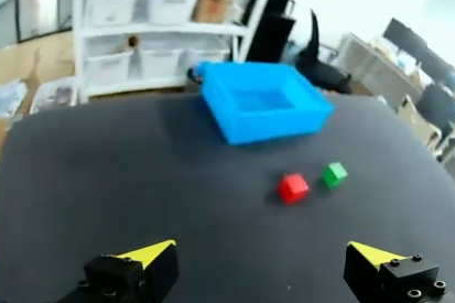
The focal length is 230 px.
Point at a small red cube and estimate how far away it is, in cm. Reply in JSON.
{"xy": [293, 187], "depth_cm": 33.6}
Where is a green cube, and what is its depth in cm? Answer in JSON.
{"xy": [335, 173], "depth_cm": 39.0}
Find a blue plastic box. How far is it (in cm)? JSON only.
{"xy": [259, 101], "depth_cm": 50.8}
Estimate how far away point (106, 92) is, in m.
1.218
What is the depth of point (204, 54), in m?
1.419
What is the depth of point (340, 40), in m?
2.538
